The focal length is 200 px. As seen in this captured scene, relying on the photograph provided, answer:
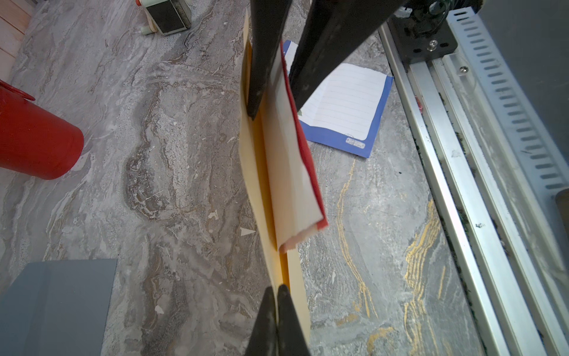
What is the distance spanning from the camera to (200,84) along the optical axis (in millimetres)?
318

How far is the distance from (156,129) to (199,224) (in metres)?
0.16

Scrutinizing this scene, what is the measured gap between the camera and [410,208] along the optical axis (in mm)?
224

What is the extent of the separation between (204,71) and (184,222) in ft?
0.74

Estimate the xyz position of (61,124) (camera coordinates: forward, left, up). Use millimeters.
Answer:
(294, 322, 80)

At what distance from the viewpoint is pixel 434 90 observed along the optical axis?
26.0 centimetres

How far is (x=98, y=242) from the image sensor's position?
26.4 centimetres

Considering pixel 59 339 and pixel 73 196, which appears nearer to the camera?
pixel 59 339

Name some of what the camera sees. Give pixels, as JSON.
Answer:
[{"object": "folded letter paper", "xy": [292, 172]}, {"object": "manila envelope", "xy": [253, 191]}]

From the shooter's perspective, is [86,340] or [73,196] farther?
[73,196]

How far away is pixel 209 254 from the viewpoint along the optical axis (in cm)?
24.0

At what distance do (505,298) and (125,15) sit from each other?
69.5 centimetres

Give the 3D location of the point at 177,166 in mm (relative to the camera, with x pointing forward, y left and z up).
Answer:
(280, 142, 20)

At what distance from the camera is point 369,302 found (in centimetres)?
20.4

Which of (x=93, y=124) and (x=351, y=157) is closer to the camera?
(x=351, y=157)

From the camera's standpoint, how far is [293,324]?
70 millimetres

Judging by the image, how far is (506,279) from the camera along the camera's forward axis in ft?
0.63

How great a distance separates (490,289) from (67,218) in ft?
1.69
